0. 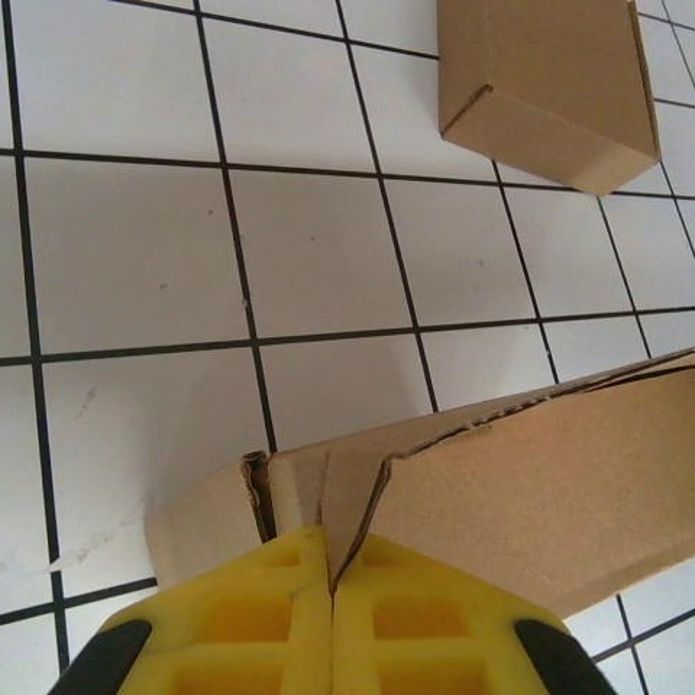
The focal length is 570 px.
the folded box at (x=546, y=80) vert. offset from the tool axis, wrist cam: up 65 mm
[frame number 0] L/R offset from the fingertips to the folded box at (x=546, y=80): right 145 mm
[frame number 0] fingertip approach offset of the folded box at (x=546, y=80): 340 mm
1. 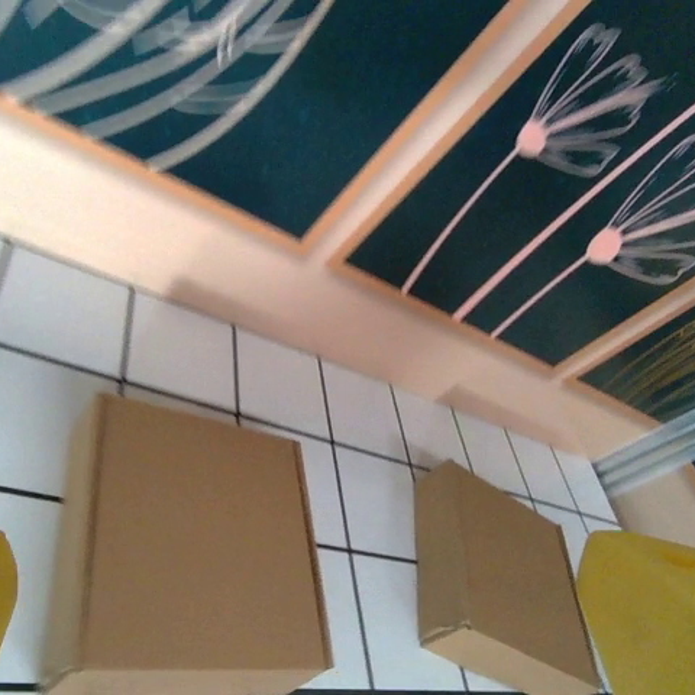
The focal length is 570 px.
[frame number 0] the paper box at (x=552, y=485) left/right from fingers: right 52 mm
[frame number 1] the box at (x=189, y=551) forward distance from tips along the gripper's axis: 168 mm
